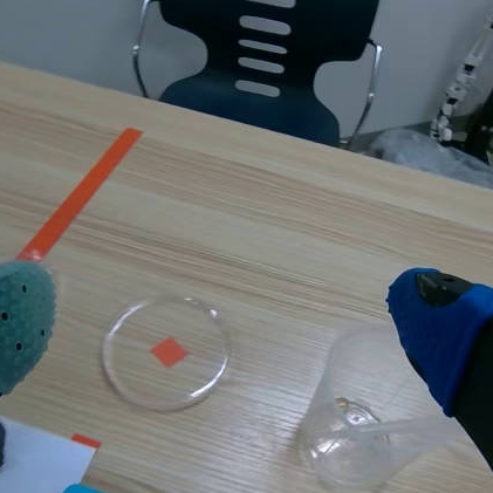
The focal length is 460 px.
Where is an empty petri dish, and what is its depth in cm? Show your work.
Location: (165, 351)
Endpoints: (102, 353), (228, 353)
Size in the image = 228 - 102 = 126 px
Physical size ~ 9.2 cm
Distance from the camera = focal length * physical size / size in the image = 460 * 9.2 / 126 = 33.6 cm
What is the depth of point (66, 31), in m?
1.07
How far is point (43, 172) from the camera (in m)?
0.44
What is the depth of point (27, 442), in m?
0.29
